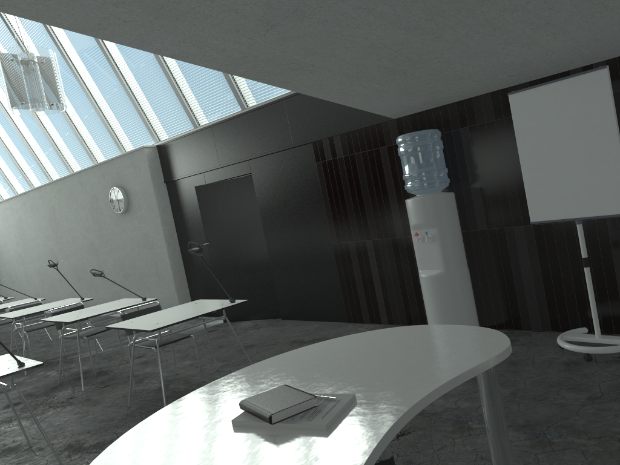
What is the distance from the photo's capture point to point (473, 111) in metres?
4.46

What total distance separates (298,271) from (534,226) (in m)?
2.78

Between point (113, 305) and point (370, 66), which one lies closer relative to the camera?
point (370, 66)

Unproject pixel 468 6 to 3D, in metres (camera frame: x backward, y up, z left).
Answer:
(-2.86, 1.21, -0.85)

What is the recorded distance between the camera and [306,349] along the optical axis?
7.26 feet

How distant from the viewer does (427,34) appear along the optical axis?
319cm

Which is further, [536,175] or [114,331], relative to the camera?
[114,331]

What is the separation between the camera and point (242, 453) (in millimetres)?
1355

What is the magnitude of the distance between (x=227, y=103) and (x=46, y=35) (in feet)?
11.7

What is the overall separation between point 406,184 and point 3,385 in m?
3.27

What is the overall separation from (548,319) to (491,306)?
48 centimetres

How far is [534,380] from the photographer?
3.42 m

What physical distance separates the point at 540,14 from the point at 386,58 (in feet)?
3.10

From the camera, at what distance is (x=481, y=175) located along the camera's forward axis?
4.50 meters

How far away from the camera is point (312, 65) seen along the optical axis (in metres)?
3.57

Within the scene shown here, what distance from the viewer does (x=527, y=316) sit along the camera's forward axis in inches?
175

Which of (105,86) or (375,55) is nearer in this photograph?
(375,55)

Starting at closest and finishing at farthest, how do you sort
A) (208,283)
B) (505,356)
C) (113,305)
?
(505,356) → (113,305) → (208,283)

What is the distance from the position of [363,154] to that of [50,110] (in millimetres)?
2799

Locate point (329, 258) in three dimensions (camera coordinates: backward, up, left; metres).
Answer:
(-5.86, -0.28, -0.21)

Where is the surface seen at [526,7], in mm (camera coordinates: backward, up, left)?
(-2913, 1220, -1174)

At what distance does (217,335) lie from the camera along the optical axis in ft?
20.8

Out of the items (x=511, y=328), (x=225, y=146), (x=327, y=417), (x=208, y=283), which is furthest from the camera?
(x=208, y=283)
